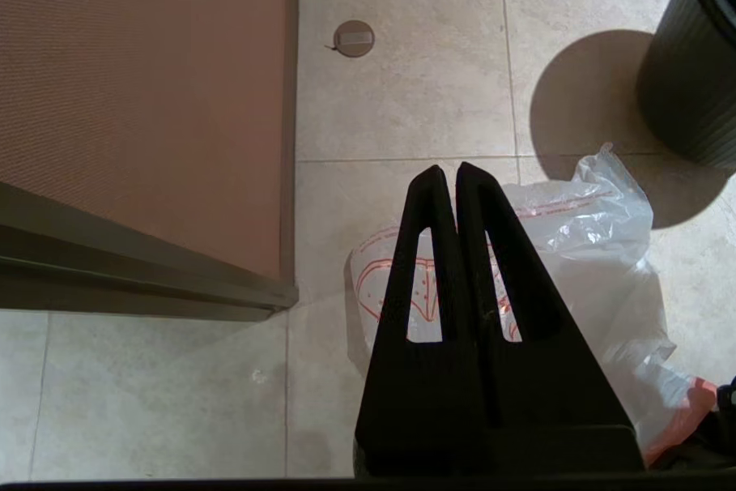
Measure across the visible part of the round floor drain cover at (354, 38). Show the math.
Actual span ≈ 5.6 cm
Edge pixels: (333, 38), (373, 38)
Apparent span = 373 - 333 = 40 px
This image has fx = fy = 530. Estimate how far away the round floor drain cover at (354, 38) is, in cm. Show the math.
Depth = focal length * actual span / apparent span = 530 * 5.6 / 40 = 74.2 cm
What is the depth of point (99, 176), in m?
0.255
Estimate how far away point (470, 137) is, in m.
0.709
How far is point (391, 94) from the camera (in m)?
0.723
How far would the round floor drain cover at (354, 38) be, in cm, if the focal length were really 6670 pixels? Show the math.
Depth = focal length * actual span / apparent span = 6670 * 5.6 / 40 = 933.8 cm
